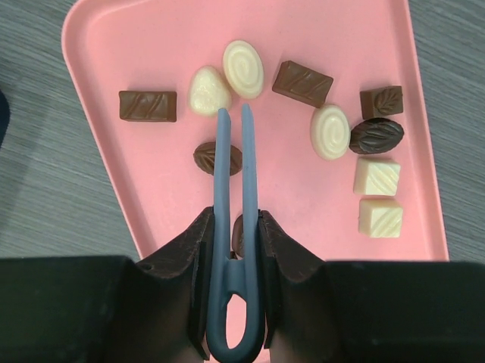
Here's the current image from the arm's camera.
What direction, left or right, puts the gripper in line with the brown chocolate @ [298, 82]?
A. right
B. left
A
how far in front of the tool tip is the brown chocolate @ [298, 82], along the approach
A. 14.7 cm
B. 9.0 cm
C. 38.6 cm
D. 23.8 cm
B
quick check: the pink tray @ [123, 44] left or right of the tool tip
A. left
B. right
A
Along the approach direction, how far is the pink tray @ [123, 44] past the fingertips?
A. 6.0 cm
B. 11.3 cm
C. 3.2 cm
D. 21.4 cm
B
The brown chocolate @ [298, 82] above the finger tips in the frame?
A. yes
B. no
A
